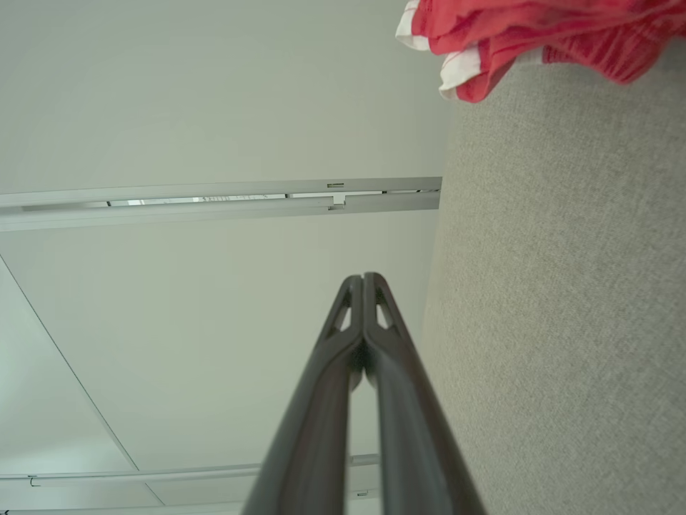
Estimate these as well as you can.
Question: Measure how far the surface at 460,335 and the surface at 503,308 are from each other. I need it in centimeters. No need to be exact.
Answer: 10 centimeters.

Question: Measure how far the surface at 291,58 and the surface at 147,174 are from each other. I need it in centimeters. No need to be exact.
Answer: 37 centimeters.

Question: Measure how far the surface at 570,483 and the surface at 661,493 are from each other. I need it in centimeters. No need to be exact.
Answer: 6 centimeters.

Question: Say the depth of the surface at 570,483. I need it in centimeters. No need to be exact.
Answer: 19 centimeters.

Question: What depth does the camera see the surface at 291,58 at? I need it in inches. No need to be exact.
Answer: 24 inches.

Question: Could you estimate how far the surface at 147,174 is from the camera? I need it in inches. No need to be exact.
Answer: 28 inches.

